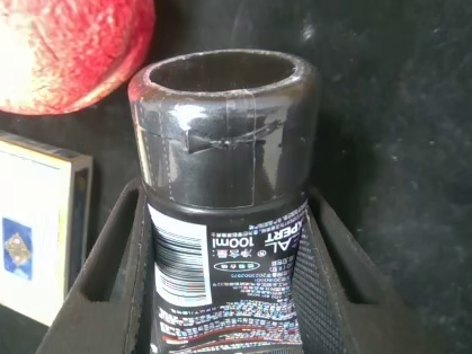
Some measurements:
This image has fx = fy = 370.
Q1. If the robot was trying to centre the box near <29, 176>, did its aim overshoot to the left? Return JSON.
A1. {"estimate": "no"}

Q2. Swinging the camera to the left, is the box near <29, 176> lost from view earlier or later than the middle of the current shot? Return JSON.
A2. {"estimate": "later"}

